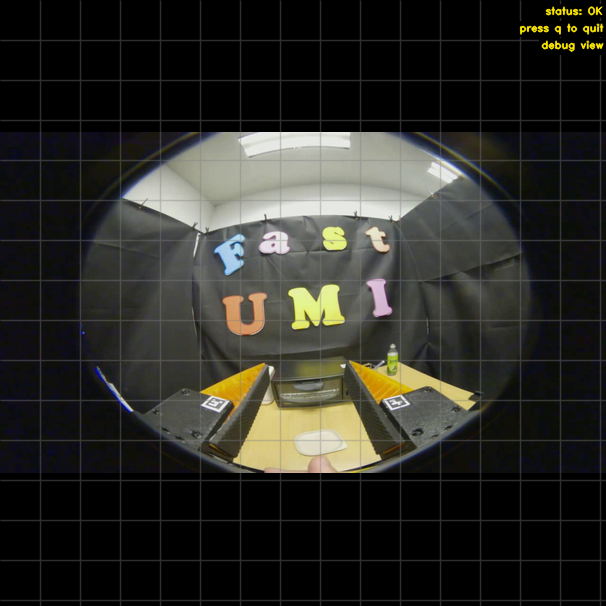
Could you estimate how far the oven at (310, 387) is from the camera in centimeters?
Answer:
49 centimeters
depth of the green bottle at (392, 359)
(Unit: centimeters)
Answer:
67 centimeters
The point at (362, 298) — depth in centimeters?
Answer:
103 centimeters
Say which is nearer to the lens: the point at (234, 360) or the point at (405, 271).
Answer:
the point at (234, 360)
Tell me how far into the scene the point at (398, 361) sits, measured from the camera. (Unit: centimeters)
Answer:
95 centimeters
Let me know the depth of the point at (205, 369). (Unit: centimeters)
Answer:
79 centimeters
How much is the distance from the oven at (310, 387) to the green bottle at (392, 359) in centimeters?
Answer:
47 centimeters
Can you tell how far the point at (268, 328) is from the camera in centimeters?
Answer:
96 centimeters
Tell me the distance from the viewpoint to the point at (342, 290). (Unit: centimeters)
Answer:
105 centimeters
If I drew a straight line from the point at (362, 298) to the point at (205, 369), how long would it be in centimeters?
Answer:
128 centimeters
